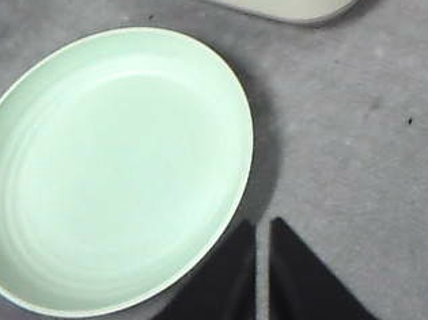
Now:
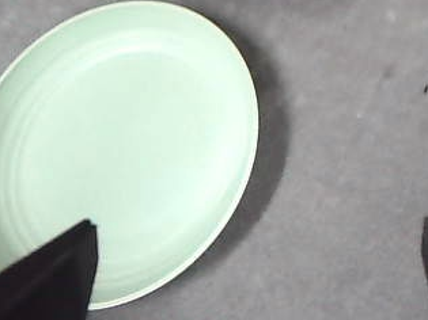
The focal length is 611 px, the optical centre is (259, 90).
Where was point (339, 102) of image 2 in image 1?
[327, 130]
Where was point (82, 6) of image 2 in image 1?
[85, 31]
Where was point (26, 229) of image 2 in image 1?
[21, 239]
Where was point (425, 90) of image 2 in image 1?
[409, 122]
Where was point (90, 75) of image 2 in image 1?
[90, 96]
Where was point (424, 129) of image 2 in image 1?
[407, 158]
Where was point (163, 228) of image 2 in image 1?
[155, 244]
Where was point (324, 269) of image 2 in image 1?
hidden
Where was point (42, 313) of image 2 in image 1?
on the gripper
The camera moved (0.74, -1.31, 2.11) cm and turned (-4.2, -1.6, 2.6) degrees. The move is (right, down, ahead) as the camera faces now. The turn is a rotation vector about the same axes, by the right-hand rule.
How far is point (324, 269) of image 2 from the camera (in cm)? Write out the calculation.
Match in image 1: hidden, so can't triangulate
Depth by eye ≈ 33.6 cm
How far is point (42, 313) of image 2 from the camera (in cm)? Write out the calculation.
Match in image 1: it moves with the camera, so can't triangulate
Depth by eye ≈ 9.7 cm
